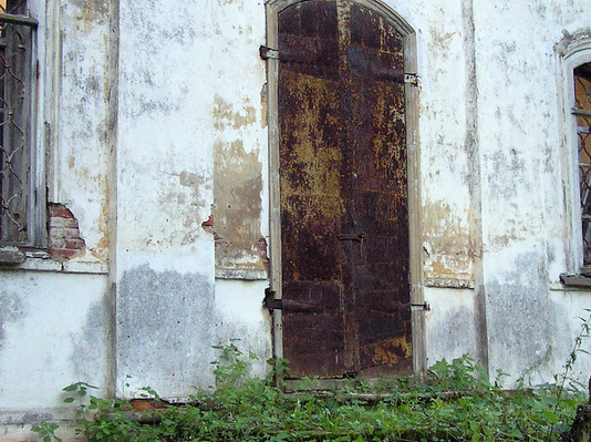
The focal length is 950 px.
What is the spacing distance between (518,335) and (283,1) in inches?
132

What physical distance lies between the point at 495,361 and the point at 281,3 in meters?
3.36

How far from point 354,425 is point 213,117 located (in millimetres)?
2556

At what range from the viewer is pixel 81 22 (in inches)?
264

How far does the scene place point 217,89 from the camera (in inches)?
279

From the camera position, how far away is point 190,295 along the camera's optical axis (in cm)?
661

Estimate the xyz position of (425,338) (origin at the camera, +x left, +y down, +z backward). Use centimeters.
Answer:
(-105, 95, -760)

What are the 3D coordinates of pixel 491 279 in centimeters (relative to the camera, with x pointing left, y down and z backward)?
(-164, 49, -781)

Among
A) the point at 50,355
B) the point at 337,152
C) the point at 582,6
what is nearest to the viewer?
the point at 50,355

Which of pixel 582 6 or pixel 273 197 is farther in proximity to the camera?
pixel 582 6

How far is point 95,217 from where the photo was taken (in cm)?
653

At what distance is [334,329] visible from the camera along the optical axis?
726cm

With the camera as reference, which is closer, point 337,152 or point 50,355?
point 50,355

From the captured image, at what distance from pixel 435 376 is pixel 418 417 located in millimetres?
1478

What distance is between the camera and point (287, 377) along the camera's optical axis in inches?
276

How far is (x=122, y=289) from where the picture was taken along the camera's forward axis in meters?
6.41

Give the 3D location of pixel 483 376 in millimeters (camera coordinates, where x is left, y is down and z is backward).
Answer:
(-1486, 1229, -7432)

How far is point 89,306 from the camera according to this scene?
21.0 feet

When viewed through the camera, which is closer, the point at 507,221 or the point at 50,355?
the point at 50,355

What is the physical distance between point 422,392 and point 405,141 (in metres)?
2.08

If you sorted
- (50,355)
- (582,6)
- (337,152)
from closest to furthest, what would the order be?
(50,355) < (337,152) < (582,6)

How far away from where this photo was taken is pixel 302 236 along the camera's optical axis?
724 cm

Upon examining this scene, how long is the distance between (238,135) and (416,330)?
2.12 metres
